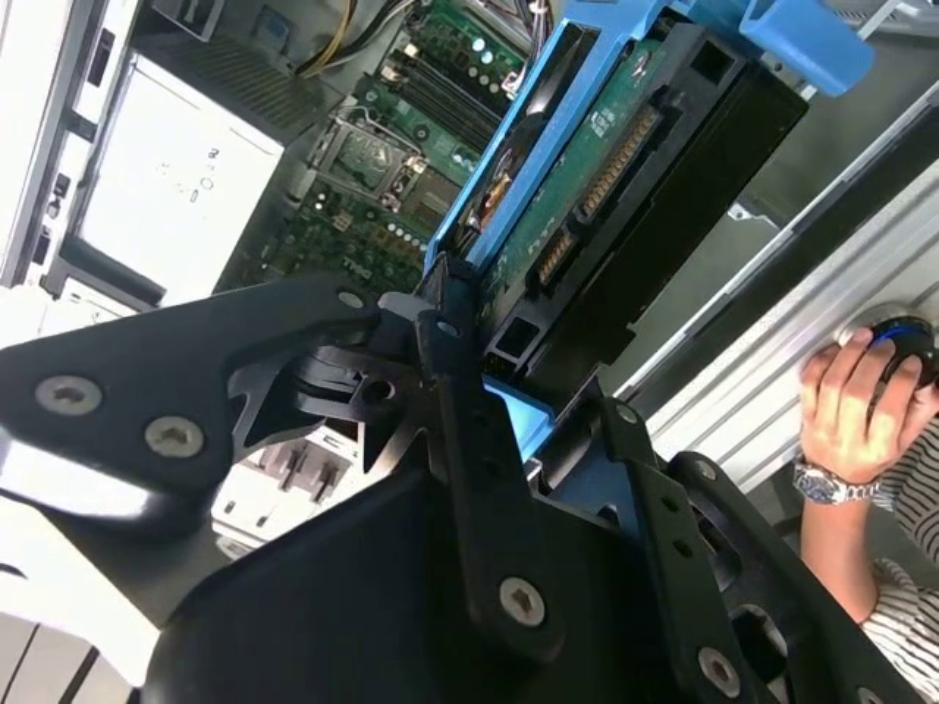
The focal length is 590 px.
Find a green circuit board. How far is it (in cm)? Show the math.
Location: (618, 103)
Edges: (481, 316), (658, 41)
Size in the image = sqrt((658 - 481)^2 + (316 - 41)^2) = 327 px
Actual size ≈ 6.5 cm
Depth = focal length * actual size / size in the image = 590 * 6.5 / 327 = 11.7 cm
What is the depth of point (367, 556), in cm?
6.9
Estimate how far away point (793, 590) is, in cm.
9.4
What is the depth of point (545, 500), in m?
0.091
